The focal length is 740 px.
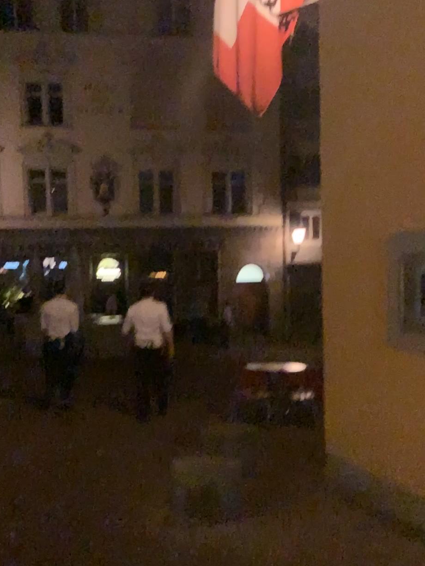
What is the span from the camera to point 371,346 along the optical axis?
15.7ft

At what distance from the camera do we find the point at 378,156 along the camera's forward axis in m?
4.72

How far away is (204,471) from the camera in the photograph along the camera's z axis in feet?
16.1

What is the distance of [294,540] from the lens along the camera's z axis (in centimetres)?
433

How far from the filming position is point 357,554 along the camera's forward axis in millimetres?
4104

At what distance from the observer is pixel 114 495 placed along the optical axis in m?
4.92

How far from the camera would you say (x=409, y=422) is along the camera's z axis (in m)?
4.40

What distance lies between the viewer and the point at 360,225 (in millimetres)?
4854

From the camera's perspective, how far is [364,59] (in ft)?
15.8
